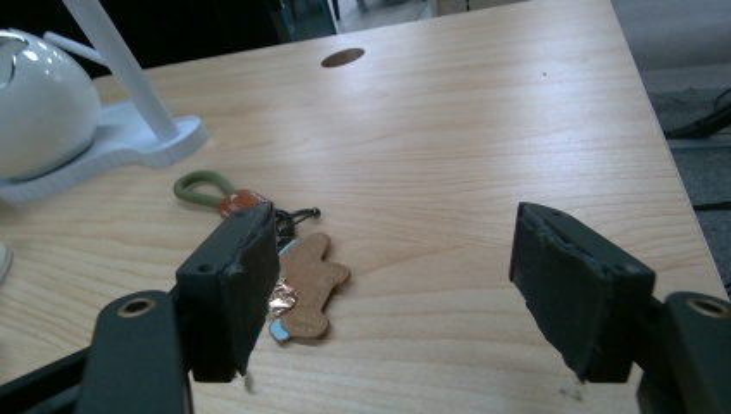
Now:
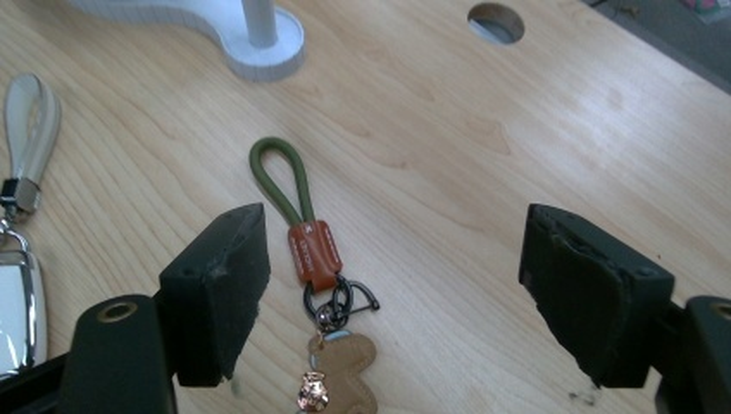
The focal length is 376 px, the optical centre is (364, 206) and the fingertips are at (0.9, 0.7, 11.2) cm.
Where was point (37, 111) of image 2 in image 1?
out of view
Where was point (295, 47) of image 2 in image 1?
[194, 126]
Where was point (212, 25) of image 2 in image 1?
[129, 147]
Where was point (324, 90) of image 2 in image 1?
[229, 141]
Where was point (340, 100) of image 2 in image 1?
[244, 138]
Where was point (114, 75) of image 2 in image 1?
[58, 215]
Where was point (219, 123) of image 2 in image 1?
[149, 195]
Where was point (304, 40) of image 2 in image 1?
[201, 121]
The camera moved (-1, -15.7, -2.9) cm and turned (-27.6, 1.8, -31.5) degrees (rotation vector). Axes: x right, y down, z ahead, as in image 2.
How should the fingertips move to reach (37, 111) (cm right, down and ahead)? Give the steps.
In image 1: out of view, so can't triangulate
Depth ≈ 22.5 cm
Right of the camera ≈ -19.8 cm
Down from the camera ≈ -5.8 cm
Offset = (right, down, depth) - fingertips = (-19.8, -5.8, 22.5) - (0.9, 0.7, 11.2) = (-20.7, -6.5, 11.3) cm
If I closed now, would that point be between the fingertips? no
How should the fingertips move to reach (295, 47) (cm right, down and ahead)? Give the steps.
In image 1: (194, 126)
Lens distortion: small
With the camera's turn undone = (194, 126) rotated by (27.6, -1.8, 31.5) degrees = (271, -224)
Parallax in y = -224 - 47 = -271 px
Pixels from centre = -224 - 206 = -430 px
Depth = (focal length · move down - pixels from centre · move ahead) / parallax = (376 · (-15.7) - (-430) · (-2.9)) / (-271) = (-5903.2 - 1247) / (-271) = -7150.2 / (-271) = 26.4 cm
Right of the camera = (x - centre x) · depth / focal length = (295 - 364) · 26.4 / 376 = -4.8 cm
Down from the camera = (y - centre y) · depth / focal length = (47 - 206) · 26.4 / 376 = -11.2 cm
Offset = (right, down, depth) - fingertips = (-4.8, -11.2, 26.4) - (0.9, 0.7, 11.2) = (-5.7, -11.9, 15.2) cm
If I closed now, would that point be between the fingertips? no
